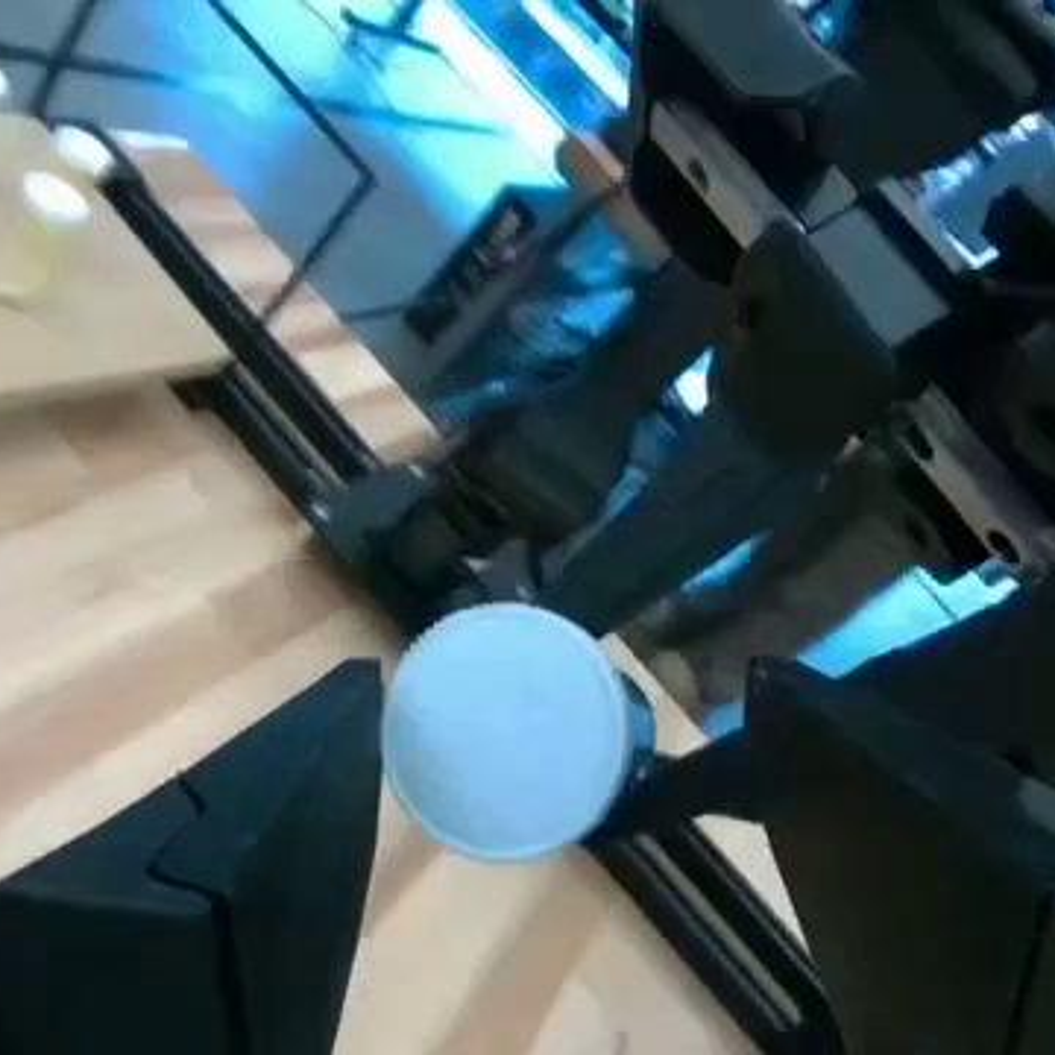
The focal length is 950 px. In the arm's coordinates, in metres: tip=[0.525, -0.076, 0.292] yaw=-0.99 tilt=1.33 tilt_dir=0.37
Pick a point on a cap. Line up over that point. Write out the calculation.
Cap: at (505, 701)
Spot straight below the gripper: below the picture
Error right in the picture ~ -0.012 m
Error up in the picture ~ -0.009 m (as if seen from straight overhead; perspective puts the point's pixel above the landing spot)
Picture right, in the arm's axes = (cos(yaw), sin(yaw)) = (cos(-0.99), sin(-0.99)) = (0.549, -0.836)
Picture up, in the arm's axes = (-sin(yaw), cos(yaw)) = (0.836, 0.549)
Move = error right * picture right + error up * picture up = -0.012 * (0.549, -0.836) + (-0.009) * (0.836, 0.549) = (-0.014, 0.005) m
New position = tip + move = (0.525, -0.076) + (-0.014, 0.005) = (0.511, -0.071) m
Distance to move = sqrt((-0.014)**2 + 0.005**2) = 0.015 m
Lined up before moving (within 0.02 m)? 0.015 < 0.02, so yes
